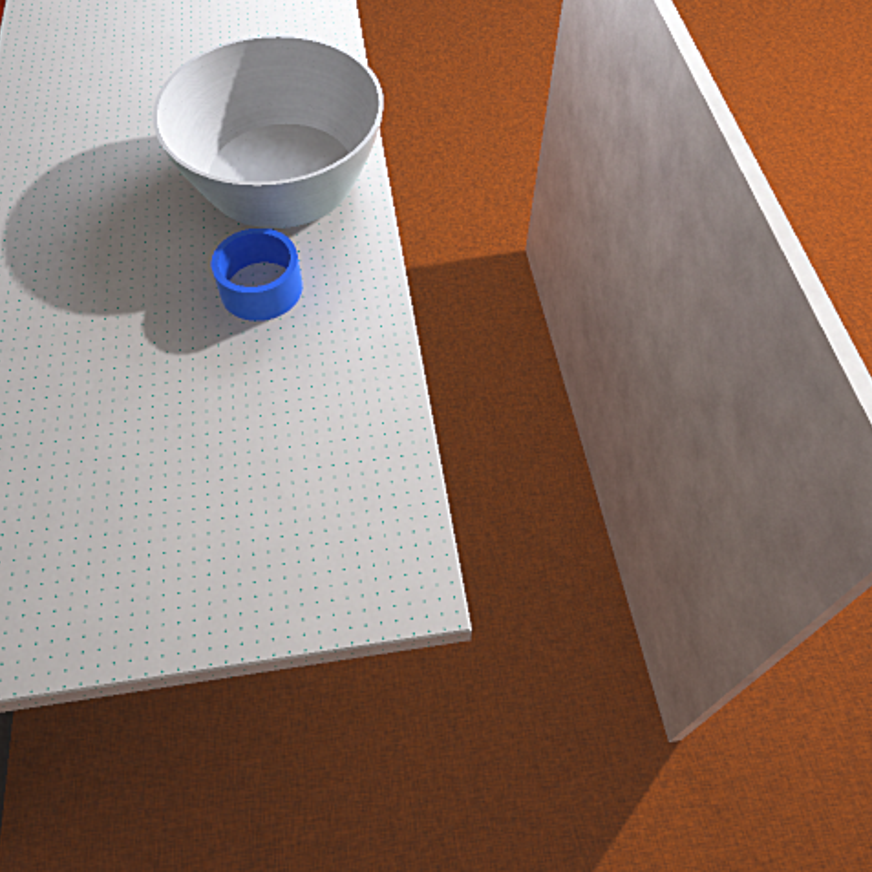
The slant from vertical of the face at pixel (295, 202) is 19 degrees.
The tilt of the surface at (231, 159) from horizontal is 0 degrees.
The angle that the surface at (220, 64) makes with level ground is 76 degrees.
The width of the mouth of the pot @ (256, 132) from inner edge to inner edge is 9.8 inches.
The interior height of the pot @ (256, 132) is 4.0 inches.
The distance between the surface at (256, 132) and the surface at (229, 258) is 9.3 inches.
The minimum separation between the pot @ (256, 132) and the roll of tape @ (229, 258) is 0.9 inches.
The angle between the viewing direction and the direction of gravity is 30 degrees.
